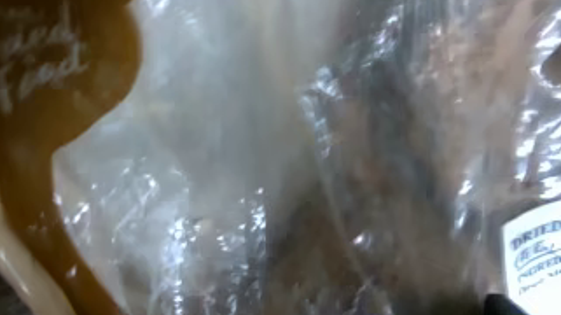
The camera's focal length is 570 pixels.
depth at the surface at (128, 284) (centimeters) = 8
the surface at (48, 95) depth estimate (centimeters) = 7
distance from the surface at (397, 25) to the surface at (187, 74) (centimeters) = 3
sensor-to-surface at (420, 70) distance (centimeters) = 9
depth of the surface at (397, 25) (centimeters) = 9
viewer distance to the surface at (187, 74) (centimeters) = 8
